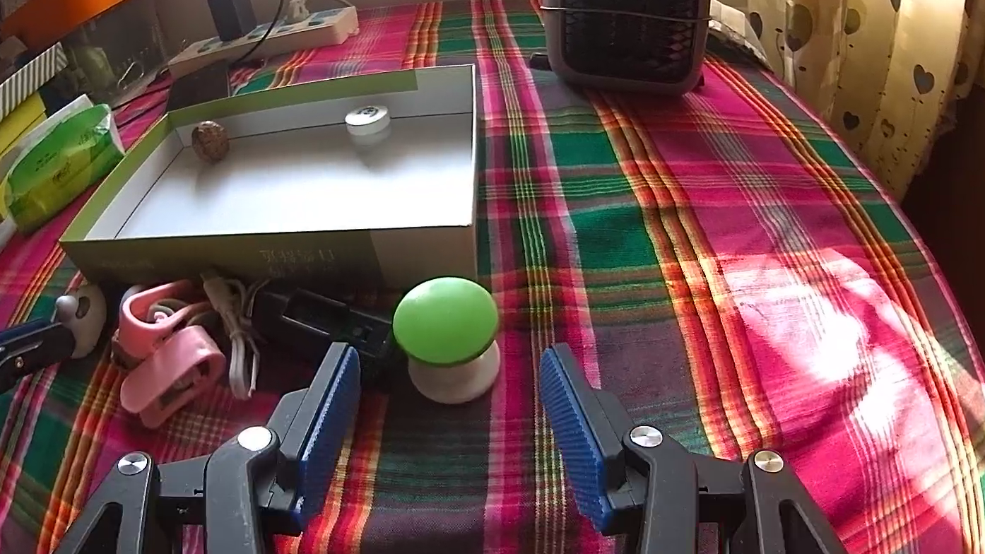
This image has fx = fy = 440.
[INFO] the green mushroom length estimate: 4.4 cm
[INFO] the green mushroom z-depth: 13.0 cm
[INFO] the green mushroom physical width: 3.0 cm
